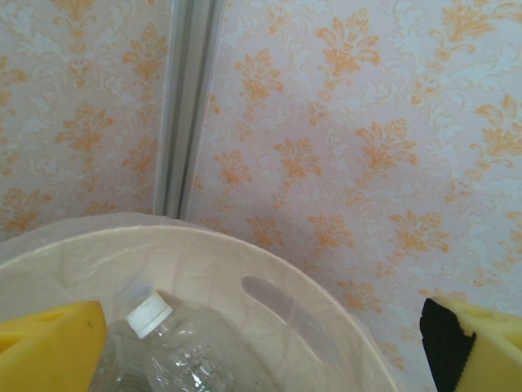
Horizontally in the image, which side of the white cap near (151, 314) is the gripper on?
right
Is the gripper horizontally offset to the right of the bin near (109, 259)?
yes
